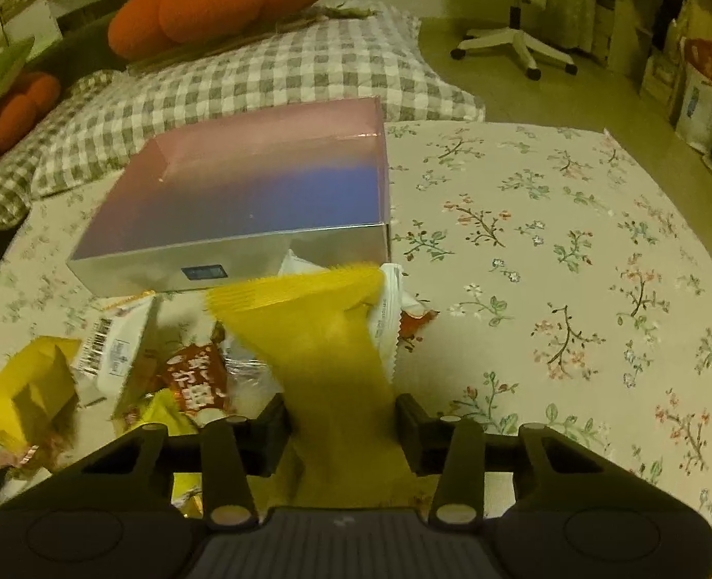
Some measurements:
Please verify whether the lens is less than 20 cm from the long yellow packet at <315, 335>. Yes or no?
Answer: yes
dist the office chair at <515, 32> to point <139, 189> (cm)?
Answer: It comes to 167.6 cm.
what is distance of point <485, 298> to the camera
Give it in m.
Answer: I'd estimate 0.233 m.
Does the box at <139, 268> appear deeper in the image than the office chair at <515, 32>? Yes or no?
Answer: no
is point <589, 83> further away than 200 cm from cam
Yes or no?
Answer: no
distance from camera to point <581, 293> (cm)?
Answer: About 22.9 cm.
